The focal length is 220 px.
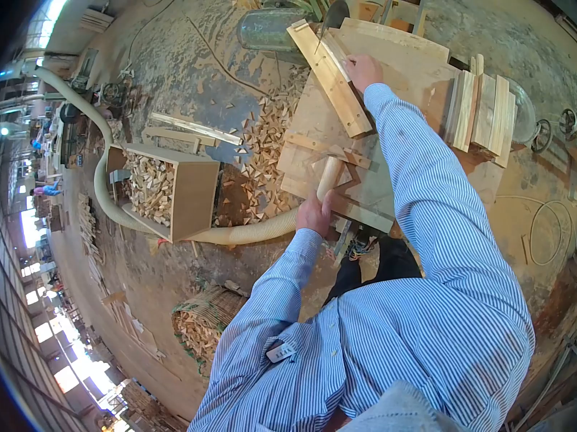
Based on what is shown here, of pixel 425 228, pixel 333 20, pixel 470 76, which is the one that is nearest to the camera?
pixel 425 228

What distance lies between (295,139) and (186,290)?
2.22 meters

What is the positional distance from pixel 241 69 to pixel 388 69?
4.856 feet

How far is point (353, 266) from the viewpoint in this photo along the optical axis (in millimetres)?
1346

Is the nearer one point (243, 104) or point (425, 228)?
point (425, 228)

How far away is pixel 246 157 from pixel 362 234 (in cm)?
108.6

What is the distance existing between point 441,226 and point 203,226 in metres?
1.64

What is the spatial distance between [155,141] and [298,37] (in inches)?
83.32

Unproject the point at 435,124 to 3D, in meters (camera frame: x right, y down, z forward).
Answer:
(0.373, -0.239, 0.445)

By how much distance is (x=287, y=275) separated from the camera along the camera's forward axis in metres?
0.46

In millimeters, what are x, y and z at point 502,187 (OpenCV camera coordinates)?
(1397, -198, 943)

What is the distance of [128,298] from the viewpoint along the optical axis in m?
2.88

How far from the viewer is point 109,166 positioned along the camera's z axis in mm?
1564

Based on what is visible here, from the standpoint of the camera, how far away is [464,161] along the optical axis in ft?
1.42

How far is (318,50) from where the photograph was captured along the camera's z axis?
1.627 feet

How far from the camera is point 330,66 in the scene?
49.6 cm

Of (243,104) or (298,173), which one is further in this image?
(243,104)

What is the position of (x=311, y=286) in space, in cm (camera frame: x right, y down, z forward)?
(16.8, 53.0, 159.6)

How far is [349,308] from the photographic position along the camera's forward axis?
0.38 metres

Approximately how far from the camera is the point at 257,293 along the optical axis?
0.43 meters

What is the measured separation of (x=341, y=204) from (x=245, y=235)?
3.493 feet

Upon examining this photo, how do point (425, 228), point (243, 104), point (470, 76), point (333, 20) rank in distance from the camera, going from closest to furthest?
point (425, 228) < point (470, 76) < point (333, 20) < point (243, 104)
